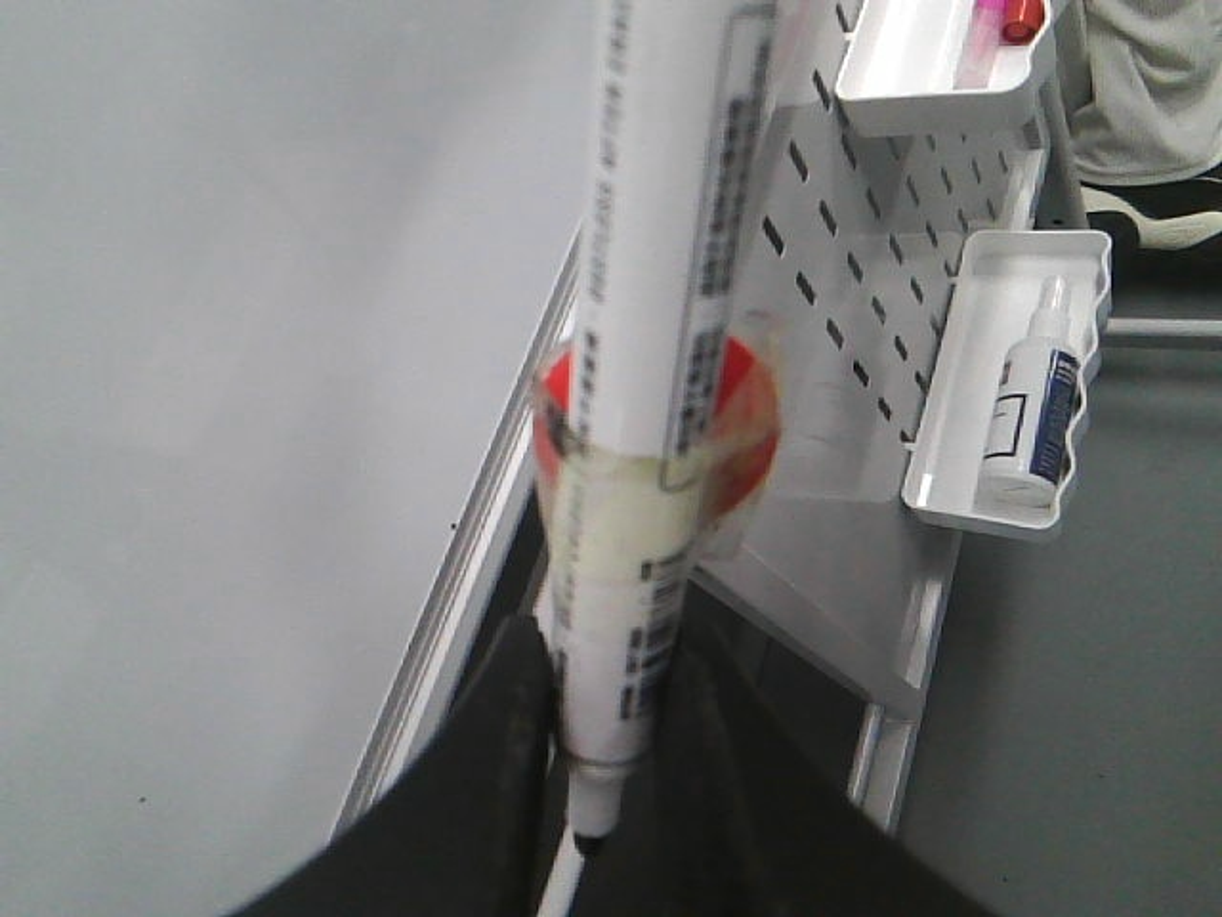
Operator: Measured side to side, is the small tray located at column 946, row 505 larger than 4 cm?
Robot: Yes.
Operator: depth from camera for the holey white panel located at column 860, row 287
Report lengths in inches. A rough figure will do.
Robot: Depth: 19 in.
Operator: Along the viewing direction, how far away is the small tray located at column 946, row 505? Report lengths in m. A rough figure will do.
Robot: 0.55 m, roughly.
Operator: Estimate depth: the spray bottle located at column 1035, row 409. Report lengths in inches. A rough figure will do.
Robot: I'd estimate 21 in.
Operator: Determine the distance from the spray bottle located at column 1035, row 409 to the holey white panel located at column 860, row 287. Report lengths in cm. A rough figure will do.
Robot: It's about 13 cm.
